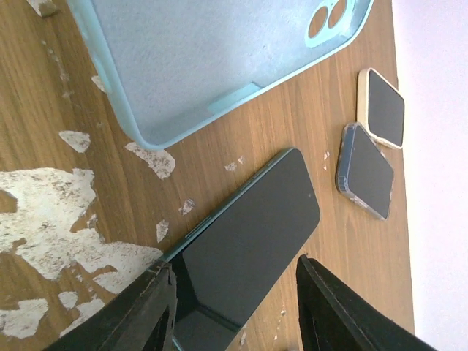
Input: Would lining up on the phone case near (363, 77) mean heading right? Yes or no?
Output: yes
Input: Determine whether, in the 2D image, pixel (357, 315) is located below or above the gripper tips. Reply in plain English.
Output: In the 2D image, pixel (357, 315) is below the gripper tips.
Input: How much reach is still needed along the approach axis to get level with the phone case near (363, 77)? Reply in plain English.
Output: Something like 25.6 centimeters.
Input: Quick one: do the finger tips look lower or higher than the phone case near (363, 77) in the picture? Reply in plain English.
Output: The finger tips are lower in the picture.
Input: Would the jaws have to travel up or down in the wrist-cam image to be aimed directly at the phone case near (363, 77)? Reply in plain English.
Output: Up, toward the phone case near (363, 77).
